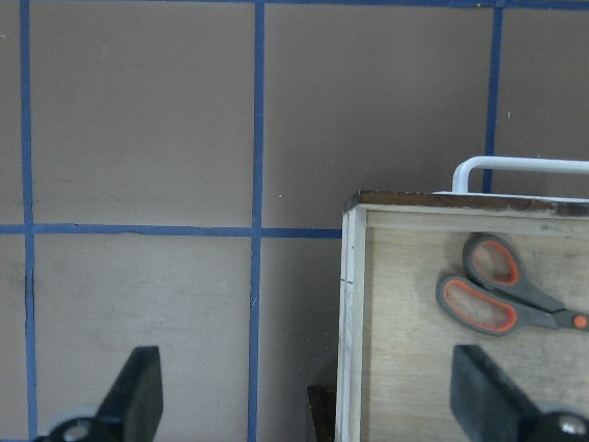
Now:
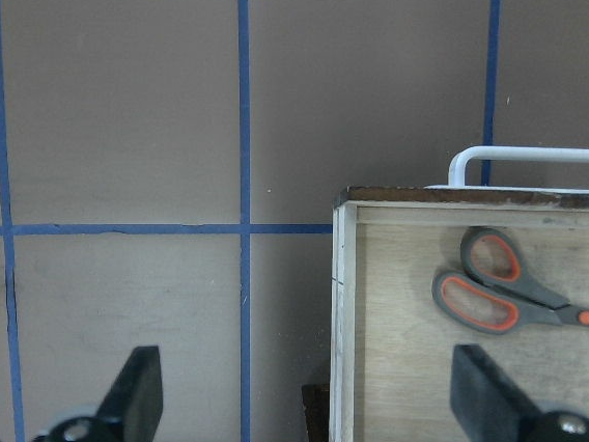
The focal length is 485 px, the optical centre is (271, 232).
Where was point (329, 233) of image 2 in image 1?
[337, 238]
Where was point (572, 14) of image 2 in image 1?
[571, 36]
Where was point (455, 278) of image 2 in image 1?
[457, 281]
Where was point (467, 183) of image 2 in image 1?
[469, 190]
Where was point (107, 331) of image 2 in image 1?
[120, 328]
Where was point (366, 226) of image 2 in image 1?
[374, 230]
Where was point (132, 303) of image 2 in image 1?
[145, 302]
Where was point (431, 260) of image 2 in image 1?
[435, 264]
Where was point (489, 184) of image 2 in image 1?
[491, 191]
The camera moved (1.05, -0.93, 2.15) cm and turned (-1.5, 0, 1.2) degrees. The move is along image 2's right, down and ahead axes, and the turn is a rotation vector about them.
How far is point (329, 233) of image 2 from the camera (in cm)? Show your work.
Match in image 1: (337, 238)
Lens distortion: small
Without the rotation = (337, 238) rotated by (1.5, 0, -1.2) degrees = (337, 224)
Parallax in y = 224 - 233 = -9 px, too small to triangulate
Depth by eye ≈ 48.9 cm
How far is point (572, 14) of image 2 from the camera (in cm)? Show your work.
Match in image 1: (571, 36)
Lens distortion: small
Without the rotation = (571, 36) rotated by (1.5, 0, -1.2) degrees = (570, 15)
Parallax in x = 570 - 572 = -2 px, too small to triangulate
Depth by eye ≈ 46.6 cm
